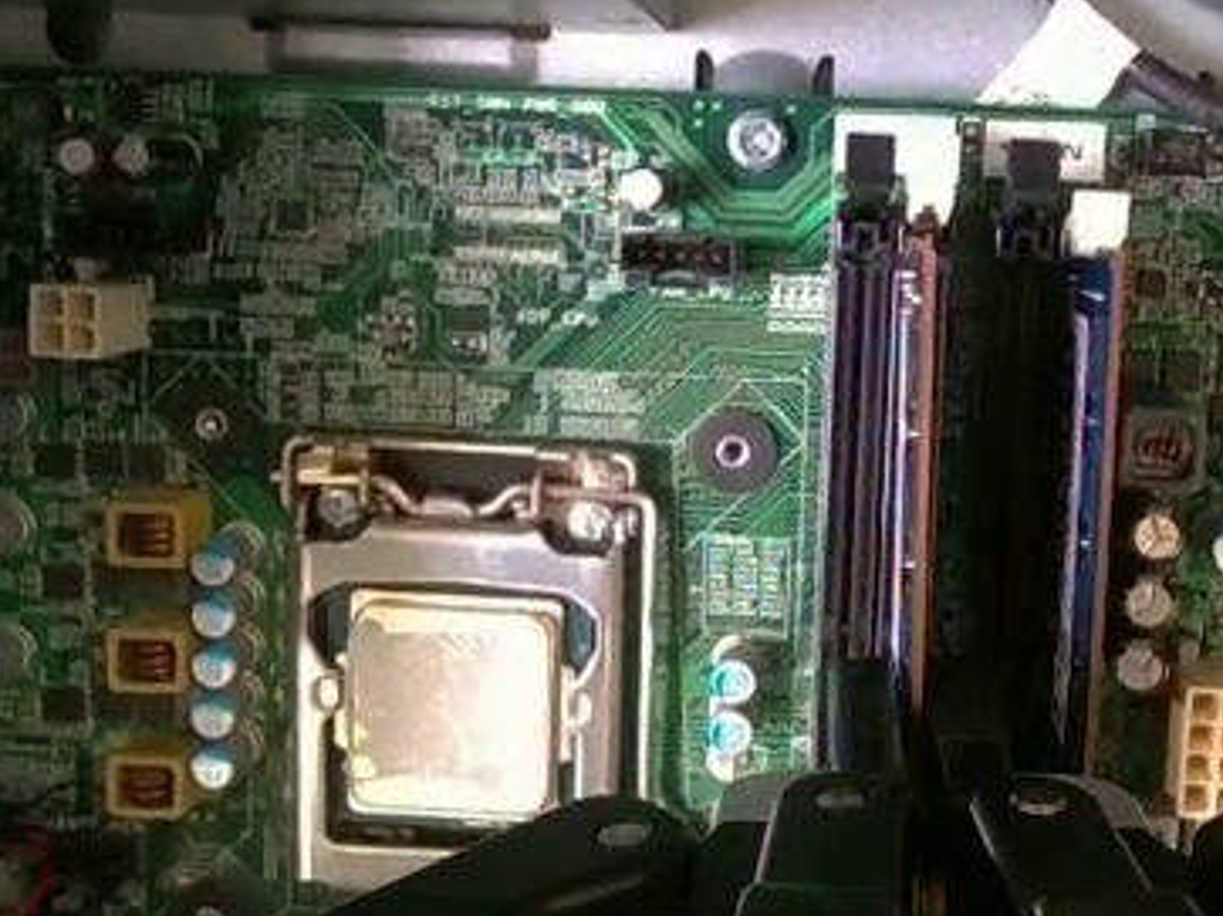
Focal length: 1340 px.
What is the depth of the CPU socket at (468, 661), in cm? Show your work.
True span ~ 5.0 cm
Opposite edges: (294, 666), (648, 656)
Span in the image = sqrt((648 - 294)**2 + (666 - 656)**2) = 354 px
Distance = focal length * true span / span in the image = 1340 * 5.0 / 354 = 18.9 cm
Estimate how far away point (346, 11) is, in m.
0.19
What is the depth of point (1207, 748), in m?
0.18
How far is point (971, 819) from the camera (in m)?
0.12
